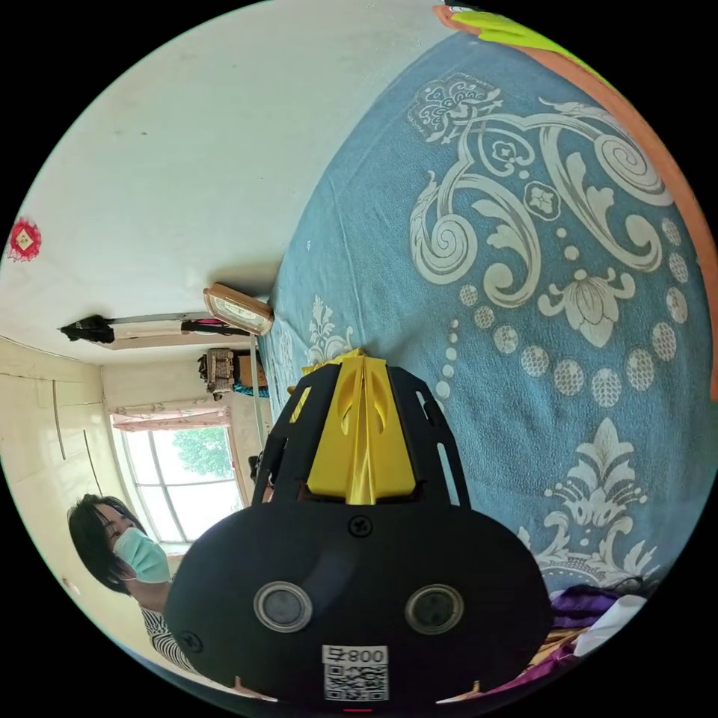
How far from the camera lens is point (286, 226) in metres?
0.551

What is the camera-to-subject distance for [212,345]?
207.9 centimetres

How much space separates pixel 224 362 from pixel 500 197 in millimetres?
2741

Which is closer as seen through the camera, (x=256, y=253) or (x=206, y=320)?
(x=256, y=253)

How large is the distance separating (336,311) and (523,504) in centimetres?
35.2

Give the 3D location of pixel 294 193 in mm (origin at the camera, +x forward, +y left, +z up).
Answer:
(419, 176, 442)

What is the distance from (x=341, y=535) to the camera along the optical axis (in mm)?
42

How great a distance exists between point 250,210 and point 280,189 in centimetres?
11.7

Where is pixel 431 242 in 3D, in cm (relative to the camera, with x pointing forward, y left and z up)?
(17.1, -6.4, 11.4)

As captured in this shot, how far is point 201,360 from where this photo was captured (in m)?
2.173

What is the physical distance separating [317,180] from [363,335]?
0.430 meters

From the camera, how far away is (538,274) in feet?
0.322

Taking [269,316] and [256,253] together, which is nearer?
[256,253]

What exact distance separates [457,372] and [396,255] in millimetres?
143

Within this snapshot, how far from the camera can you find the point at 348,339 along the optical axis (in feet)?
1.069

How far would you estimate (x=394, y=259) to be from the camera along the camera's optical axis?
0.218 metres

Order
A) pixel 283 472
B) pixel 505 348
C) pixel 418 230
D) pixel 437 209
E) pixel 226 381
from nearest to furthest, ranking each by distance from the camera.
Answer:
pixel 283 472 < pixel 505 348 < pixel 437 209 < pixel 418 230 < pixel 226 381

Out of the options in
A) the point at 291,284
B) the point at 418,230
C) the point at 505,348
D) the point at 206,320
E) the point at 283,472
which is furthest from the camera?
the point at 206,320

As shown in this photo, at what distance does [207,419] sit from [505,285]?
3.635 m

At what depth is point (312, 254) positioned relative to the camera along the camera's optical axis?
432 millimetres

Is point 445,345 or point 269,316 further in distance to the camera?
point 269,316

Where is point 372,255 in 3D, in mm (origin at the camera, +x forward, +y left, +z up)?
(249, -13, 141)

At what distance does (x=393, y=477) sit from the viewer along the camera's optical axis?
0.205ft
